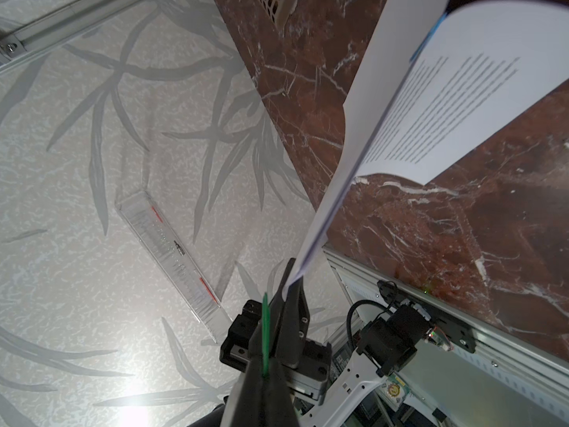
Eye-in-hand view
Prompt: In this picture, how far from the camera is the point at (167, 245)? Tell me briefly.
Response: The depth of the point at (167, 245) is 62.3 centimeters.

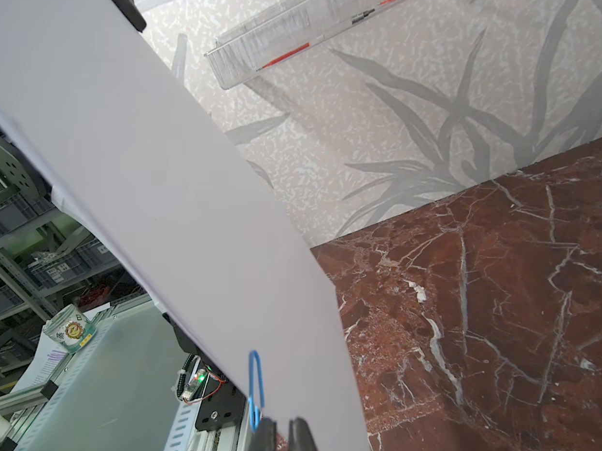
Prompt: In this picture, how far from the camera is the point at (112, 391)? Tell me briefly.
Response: The depth of the point at (112, 391) is 57.5 centimeters.

